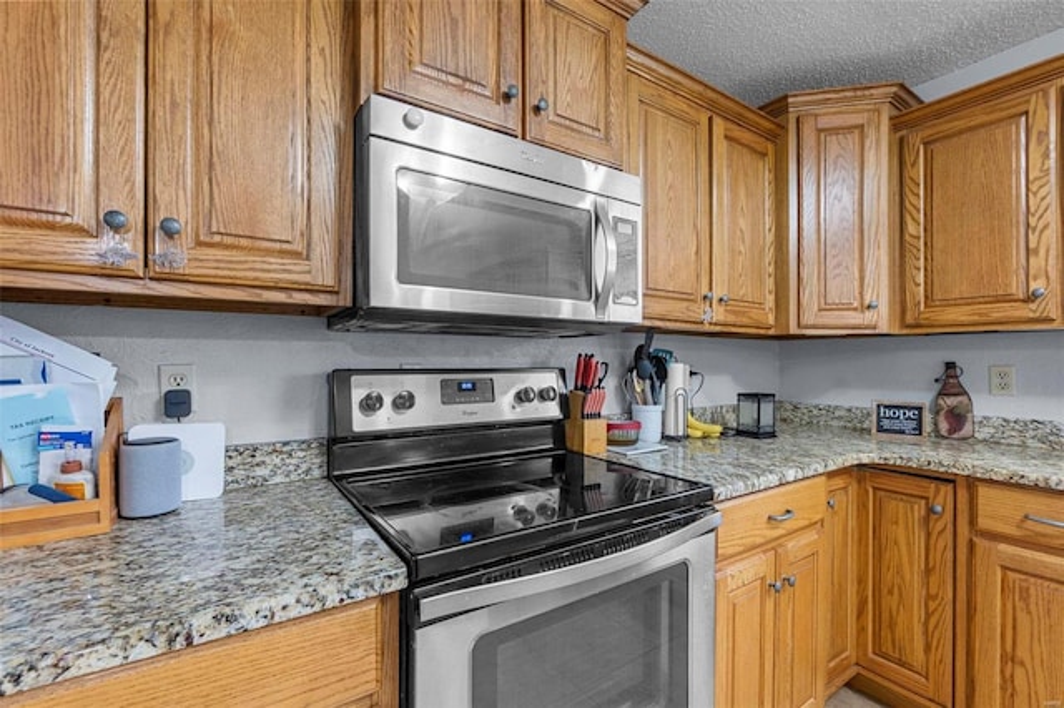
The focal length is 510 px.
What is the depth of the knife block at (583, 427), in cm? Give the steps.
Endpoints: (592, 390), (592, 456)
Physical size ~ 21.5 cm
Size in pixels = 456 - 390 = 66 px
Distance from the camera = focal length * physical size / size in pixels = 510 * 21.5 / 66 = 166.1 cm
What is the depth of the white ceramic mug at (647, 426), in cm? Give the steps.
Endpoints: (647, 404), (647, 443)
Physical size ~ 14.0 cm
Size in pixels = 443 - 404 = 39 px
Distance from the camera = focal length * physical size / size in pixels = 510 * 14.0 / 39 = 183.1 cm
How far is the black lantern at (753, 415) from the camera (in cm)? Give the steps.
Endpoints: (756, 392), (756, 438)
Physical size ~ 18.8 cm
Size in pixels = 438 - 392 = 46 px
Distance from the camera = focal length * physical size / size in pixels = 510 * 18.8 / 46 = 208.4 cm
